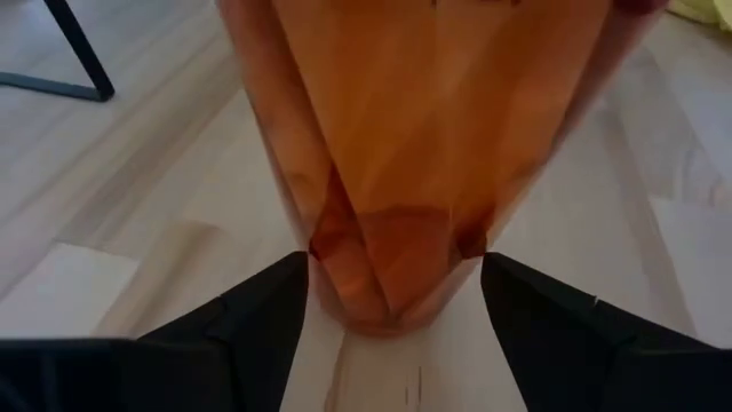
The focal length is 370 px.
- How big is the depth gap between the surface at (716, 254) and the surface at (37, 319)?
(A) 49 mm (B) 35 mm
- B
- The surface at (245, 126) and the surface at (663, 391): which is further from the camera?
(A) the surface at (663, 391) (B) the surface at (245, 126)
- B
- what depth is the surface at (363, 135) at
(A) 101 mm (B) 220 mm (C) 68 mm (D) 149 mm
- C
- Report the point-to-point distance between the surface at (663, 391) and the surface at (716, 254).
(A) 114 mm (B) 177 mm (C) 73 mm (D) 276 mm
- B
